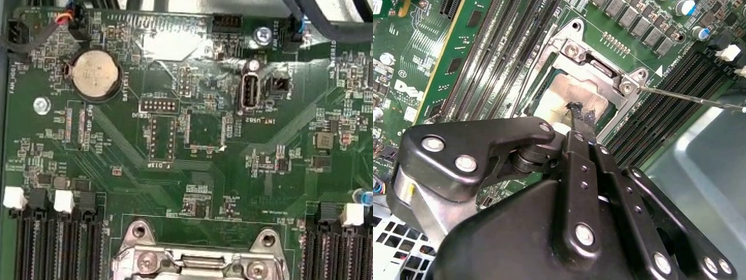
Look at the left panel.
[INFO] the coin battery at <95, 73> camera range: 17.5 centimetres
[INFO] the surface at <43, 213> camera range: 16.2 centimetres
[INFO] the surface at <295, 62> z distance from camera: 18.3 centimetres
